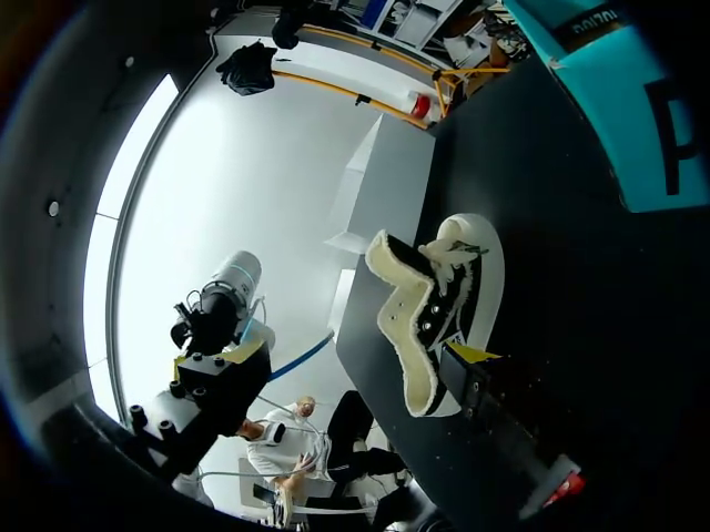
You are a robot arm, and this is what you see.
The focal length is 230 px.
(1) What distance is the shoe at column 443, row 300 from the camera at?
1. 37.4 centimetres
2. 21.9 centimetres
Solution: 2
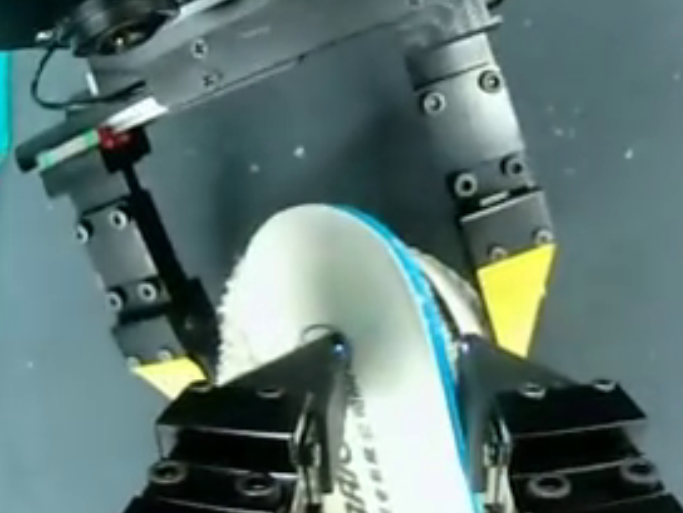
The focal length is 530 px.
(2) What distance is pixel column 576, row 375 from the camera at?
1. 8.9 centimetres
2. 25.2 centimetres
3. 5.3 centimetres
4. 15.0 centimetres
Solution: 4
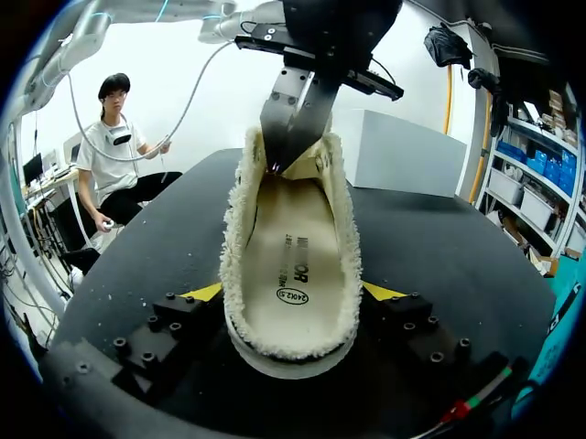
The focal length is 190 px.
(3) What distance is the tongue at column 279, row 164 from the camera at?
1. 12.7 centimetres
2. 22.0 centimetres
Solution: 1
